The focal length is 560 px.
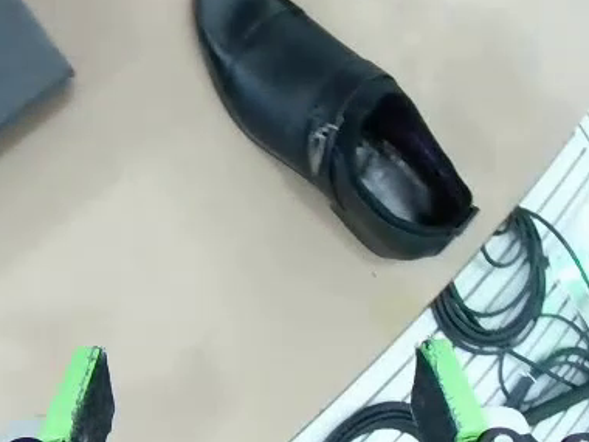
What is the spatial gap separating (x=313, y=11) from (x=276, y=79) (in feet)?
0.349

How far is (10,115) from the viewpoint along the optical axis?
1.055 feet

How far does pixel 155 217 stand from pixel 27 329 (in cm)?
12.6

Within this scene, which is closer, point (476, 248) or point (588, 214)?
point (476, 248)

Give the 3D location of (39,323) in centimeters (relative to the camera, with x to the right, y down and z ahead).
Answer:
(-18.2, 7.5, 37.0)

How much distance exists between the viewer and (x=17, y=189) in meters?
0.373

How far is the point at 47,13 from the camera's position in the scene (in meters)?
0.387

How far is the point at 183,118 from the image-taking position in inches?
16.25

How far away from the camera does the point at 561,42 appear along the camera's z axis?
535 millimetres

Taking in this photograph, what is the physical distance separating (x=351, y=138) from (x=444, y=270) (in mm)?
169

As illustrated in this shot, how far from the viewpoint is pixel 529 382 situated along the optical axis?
646 millimetres

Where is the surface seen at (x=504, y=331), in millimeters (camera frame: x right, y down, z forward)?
(253, 132, 635)

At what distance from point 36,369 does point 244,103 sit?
0.814 feet

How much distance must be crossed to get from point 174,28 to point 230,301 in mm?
216

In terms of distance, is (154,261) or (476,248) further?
(476,248)

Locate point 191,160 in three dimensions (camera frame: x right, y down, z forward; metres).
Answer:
(-0.077, -0.045, 0.412)

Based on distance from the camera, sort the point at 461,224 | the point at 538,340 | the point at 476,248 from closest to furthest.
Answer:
1. the point at 461,224
2. the point at 476,248
3. the point at 538,340

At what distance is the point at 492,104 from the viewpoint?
496mm

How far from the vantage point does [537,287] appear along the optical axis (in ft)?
2.138

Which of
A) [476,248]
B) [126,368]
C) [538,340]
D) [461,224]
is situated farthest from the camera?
[538,340]

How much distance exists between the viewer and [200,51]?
0.421 m

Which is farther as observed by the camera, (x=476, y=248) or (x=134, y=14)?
(x=476, y=248)

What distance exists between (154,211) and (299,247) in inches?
4.48
